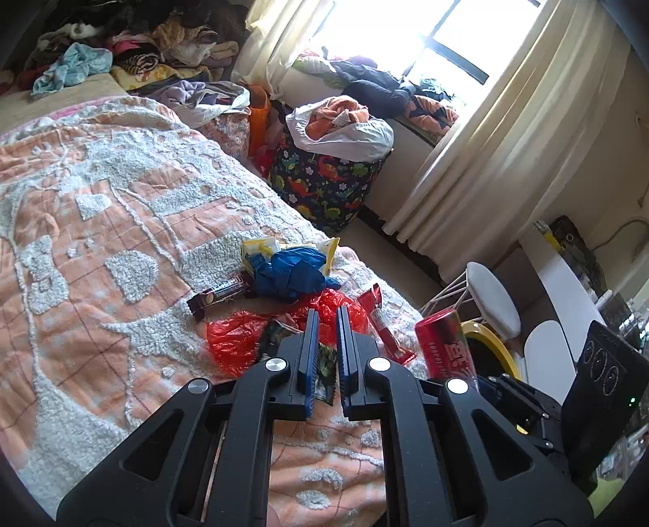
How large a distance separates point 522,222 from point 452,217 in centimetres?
42.4

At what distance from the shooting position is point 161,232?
0.223 m

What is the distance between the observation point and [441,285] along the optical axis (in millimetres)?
1458

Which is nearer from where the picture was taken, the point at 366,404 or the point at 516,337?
the point at 366,404

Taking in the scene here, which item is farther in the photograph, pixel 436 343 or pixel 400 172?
pixel 400 172

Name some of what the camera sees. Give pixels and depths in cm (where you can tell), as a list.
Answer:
- green snack wrapper (325, 371)
- blue glove (292, 276): 22.7 cm
- chocolate bar (219, 294): 20.7 cm
- white stool (491, 300): 72.6 cm

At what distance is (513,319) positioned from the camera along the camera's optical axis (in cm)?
73.8

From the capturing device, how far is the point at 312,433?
6.90 inches

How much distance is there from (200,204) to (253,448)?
295mm

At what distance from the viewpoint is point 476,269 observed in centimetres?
83.8

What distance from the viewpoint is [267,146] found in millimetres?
1456

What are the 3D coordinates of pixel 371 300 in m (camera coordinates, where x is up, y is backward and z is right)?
(-0.052, -0.299, 0.058)

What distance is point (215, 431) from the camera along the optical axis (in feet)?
0.197

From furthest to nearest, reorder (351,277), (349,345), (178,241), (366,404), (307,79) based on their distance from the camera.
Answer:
(307,79) → (351,277) → (178,241) → (349,345) → (366,404)

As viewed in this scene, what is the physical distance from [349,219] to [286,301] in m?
1.114

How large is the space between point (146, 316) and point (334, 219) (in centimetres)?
110.8

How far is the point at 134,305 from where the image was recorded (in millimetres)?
164

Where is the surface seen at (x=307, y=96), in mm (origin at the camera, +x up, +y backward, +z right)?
(1043, -1364, -108)
